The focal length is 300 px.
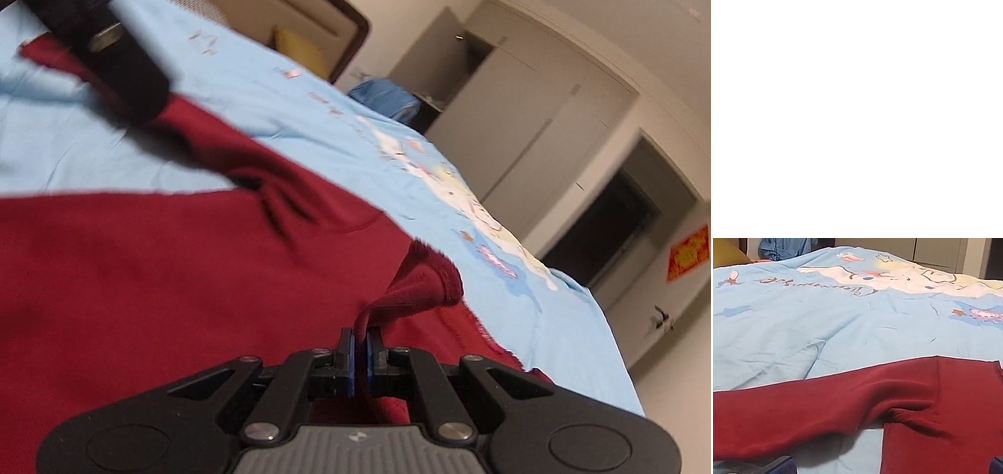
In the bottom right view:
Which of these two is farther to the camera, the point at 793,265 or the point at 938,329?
the point at 793,265

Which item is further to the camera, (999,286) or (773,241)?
(773,241)

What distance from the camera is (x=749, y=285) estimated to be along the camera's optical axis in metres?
0.915

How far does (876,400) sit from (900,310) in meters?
0.479

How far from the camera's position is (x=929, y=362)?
45.1 cm

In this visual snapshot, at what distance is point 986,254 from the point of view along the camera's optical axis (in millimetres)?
2639

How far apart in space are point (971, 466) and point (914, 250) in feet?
9.103

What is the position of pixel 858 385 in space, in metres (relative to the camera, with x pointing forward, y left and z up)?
(0.350, 0.000, -0.035)

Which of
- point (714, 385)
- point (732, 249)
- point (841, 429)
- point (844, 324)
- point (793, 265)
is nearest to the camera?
point (841, 429)

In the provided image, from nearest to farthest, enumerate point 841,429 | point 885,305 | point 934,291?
point 841,429 < point 885,305 < point 934,291

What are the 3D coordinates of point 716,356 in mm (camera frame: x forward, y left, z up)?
(440, 227, 4)

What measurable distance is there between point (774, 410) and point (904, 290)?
0.802 m

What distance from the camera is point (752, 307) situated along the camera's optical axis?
0.714 m

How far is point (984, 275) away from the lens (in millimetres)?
2713

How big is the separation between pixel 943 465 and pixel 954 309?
62.9 cm

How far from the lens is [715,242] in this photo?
1.616 m

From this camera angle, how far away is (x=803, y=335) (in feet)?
1.707

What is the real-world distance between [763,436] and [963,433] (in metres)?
0.208

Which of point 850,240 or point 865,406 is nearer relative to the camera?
point 865,406

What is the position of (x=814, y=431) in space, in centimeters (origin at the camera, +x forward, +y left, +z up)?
(26.7, 4.1, -6.8)

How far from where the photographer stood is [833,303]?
30.17 inches

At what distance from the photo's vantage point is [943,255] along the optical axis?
2.698 meters

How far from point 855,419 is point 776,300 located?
1.917 feet
